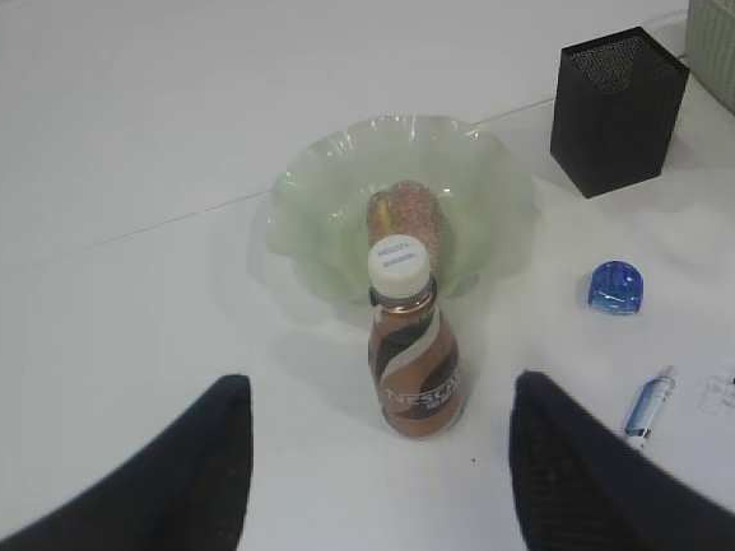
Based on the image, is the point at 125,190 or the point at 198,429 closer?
the point at 198,429

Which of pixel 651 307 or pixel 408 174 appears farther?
pixel 408 174

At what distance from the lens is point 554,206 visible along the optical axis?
21.47 inches

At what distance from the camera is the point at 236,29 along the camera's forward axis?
2.672 feet

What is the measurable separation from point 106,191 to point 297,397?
33.3 centimetres

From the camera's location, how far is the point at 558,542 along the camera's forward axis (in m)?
0.097

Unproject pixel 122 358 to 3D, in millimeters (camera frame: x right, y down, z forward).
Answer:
(-196, 66, 509)

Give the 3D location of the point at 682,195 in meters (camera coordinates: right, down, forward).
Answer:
(0.266, -0.068, 0.531)

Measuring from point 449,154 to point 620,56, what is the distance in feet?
0.527

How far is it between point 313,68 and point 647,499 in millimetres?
718

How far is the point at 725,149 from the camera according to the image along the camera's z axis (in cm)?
55.8

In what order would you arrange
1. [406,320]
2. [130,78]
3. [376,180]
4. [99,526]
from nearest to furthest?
[99,526]
[406,320]
[376,180]
[130,78]

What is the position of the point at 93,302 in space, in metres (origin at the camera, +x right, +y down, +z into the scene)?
(-0.239, 0.023, 0.552)

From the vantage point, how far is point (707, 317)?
0.456 metres

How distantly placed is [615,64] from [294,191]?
11.33 inches

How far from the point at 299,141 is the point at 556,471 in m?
0.590

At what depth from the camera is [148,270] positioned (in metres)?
0.566

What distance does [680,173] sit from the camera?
547 mm

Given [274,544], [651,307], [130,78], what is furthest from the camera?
[130,78]

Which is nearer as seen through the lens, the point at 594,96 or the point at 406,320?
the point at 406,320

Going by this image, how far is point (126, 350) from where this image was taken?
513 millimetres

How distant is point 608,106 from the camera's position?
46.9 centimetres

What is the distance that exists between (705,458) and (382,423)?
0.204 metres
